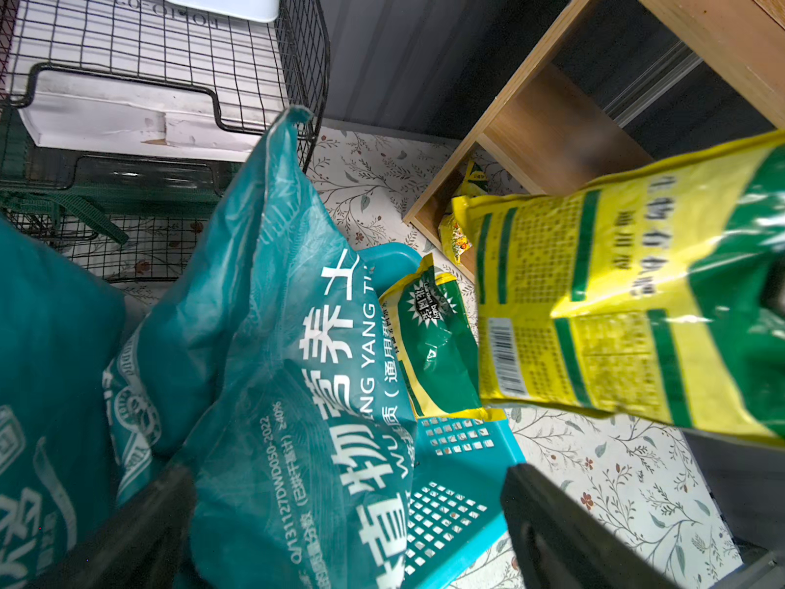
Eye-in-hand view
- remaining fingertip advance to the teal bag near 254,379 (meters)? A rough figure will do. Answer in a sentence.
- To be level with the teal bag near 254,379, the gripper must still advance 0.06 m.
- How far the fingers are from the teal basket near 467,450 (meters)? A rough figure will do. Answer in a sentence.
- From the fingertips, the distance to the teal basket near 467,450 comes to 0.30 m.
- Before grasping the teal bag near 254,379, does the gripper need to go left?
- Yes
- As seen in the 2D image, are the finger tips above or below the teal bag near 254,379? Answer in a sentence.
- The finger tips appear below the teal bag near 254,379 in the 2D image.
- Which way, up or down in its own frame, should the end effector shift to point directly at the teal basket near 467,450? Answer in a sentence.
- In the gripper's frame, pointing straight at the teal basket near 467,450 requires the gripper to move down.
